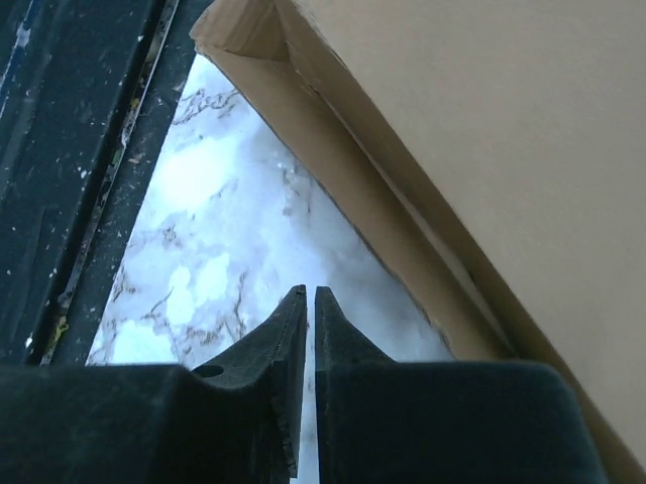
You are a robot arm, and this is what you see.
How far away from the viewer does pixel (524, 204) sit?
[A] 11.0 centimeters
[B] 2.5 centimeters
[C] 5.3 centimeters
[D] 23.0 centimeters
A
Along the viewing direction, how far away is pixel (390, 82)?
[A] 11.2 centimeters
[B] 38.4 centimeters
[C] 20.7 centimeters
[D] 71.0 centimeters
A
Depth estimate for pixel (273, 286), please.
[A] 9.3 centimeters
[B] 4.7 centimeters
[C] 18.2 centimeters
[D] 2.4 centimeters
C
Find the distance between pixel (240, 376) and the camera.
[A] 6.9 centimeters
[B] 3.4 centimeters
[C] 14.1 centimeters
A
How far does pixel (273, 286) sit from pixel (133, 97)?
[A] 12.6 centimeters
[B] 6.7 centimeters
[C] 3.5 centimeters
A
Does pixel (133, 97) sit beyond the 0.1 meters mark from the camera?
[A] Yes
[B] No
A
